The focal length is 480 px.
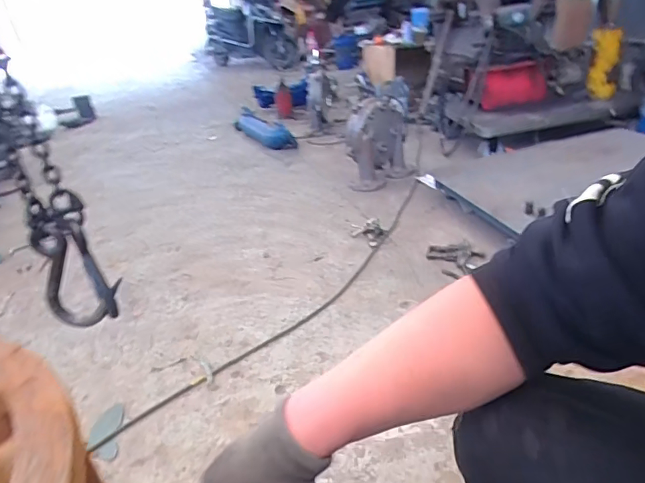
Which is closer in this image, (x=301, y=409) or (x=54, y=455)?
(x=54, y=455)

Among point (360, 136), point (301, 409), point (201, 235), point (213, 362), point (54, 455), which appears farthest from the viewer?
point (360, 136)

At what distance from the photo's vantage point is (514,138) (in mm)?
2184

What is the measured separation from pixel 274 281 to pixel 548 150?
1.416 meters

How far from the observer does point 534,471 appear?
0.390 meters

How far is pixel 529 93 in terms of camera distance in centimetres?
259.6

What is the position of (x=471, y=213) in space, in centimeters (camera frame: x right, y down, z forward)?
(54.6, -10.4, 175.0)

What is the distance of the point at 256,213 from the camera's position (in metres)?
1.969

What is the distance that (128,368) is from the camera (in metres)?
1.269

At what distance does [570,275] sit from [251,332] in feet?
3.630

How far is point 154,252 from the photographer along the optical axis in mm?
1790

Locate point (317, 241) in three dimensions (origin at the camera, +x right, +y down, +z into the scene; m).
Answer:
(-0.019, -0.001, 1.745)

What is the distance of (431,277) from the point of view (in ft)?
4.781

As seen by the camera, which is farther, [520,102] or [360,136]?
[520,102]

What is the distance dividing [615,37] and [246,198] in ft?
6.551

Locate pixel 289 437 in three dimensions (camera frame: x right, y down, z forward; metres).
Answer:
(-0.026, 0.157, 0.385)

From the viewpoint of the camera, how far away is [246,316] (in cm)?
139.9

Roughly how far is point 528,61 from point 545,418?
2.582 meters

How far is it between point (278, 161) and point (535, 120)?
4.323ft

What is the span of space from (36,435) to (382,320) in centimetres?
115.8

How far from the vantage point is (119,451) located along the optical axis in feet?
3.438

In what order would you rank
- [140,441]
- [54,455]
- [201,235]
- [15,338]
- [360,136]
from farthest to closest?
[360,136] > [201,235] > [15,338] > [140,441] > [54,455]

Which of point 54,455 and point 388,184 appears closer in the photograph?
point 54,455
